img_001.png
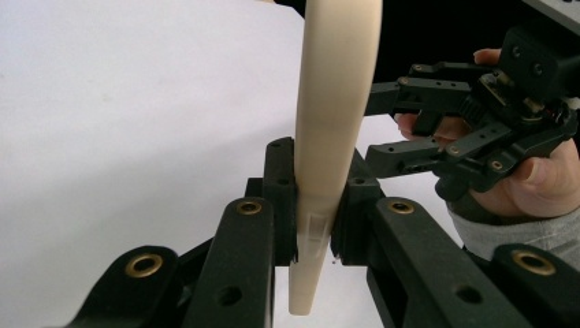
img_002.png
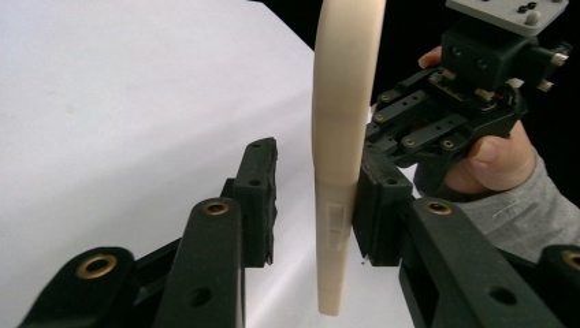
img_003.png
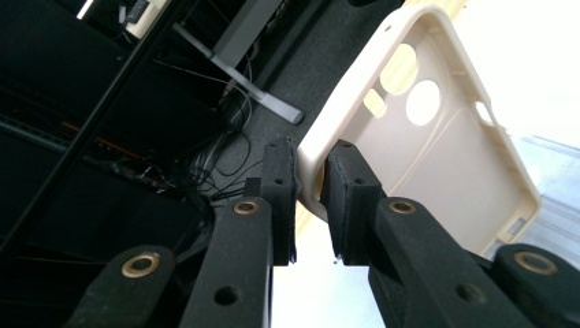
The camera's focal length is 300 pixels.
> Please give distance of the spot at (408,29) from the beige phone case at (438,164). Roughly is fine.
~63 mm
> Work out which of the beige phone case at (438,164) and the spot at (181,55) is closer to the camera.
the beige phone case at (438,164)
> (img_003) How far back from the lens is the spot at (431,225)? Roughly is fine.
~68 mm
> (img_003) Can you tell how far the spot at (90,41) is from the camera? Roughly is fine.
~1129 mm
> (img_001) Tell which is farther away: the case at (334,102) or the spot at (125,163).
the spot at (125,163)
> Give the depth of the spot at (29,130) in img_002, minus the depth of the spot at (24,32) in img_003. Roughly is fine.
-858 mm
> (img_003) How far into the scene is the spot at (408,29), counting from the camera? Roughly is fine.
~100 mm
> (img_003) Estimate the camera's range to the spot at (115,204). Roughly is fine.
~1180 mm
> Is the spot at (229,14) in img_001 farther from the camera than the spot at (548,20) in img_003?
yes
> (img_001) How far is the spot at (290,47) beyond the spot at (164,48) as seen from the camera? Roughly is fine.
~154 mm
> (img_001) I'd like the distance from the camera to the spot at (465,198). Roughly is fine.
~256 mm
